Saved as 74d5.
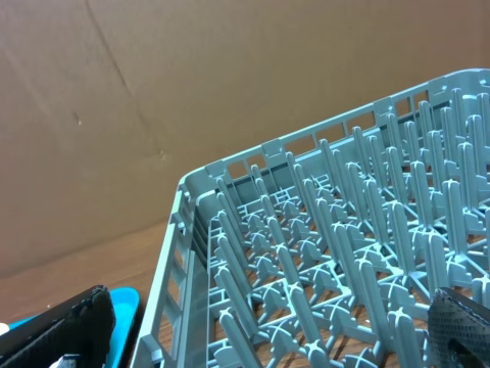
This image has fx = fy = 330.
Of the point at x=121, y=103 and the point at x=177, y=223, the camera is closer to the point at x=177, y=223.
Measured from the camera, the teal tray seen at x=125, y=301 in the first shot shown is 444 mm away.
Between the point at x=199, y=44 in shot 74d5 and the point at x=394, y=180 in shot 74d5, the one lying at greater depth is the point at x=199, y=44 in shot 74d5.
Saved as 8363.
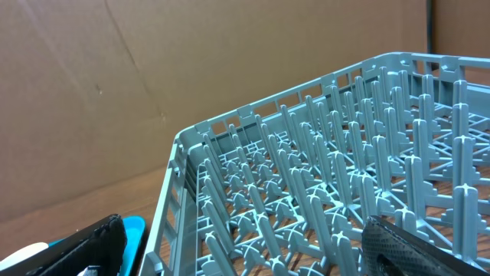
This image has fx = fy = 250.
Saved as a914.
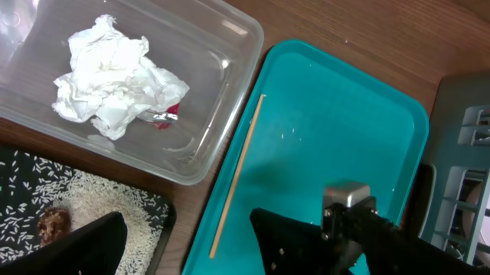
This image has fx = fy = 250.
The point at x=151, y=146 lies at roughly 328 mm from the camera.
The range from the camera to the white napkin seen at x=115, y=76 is 274 mm.
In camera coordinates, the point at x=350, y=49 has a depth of 400 mm.
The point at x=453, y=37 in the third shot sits 449 mm from the camera.
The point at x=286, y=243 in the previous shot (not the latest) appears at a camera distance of 300 mm.
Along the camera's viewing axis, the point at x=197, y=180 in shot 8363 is 483 mm out.
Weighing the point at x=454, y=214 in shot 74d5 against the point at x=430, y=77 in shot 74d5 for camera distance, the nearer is the point at x=454, y=214 in shot 74d5.
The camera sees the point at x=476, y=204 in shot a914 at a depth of 338 mm.
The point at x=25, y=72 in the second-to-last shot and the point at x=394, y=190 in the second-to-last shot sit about 715 mm from each other.
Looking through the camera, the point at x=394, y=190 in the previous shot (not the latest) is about 321 mm away.
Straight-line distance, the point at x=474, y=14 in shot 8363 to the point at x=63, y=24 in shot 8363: 886 mm.
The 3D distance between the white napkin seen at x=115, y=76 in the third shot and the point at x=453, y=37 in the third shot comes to 564 mm.
